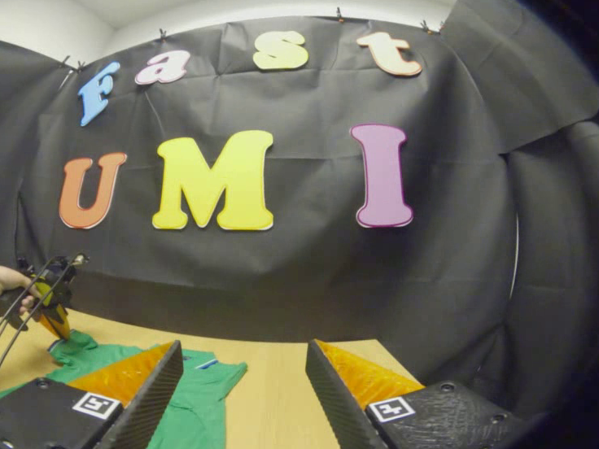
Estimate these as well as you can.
> Point x=283, y=409 or point x=202, y=217, which one's closer?
Point x=283, y=409
> What's the depth to point x=278, y=72? Write numbers in words.
Seventy-two centimetres
> Find the depth of point x=249, y=233. Write numbers in words.
Sixty-six centimetres
> How far does the camera sit from point x=321, y=45? Write numbers in words.
Seventy-four centimetres
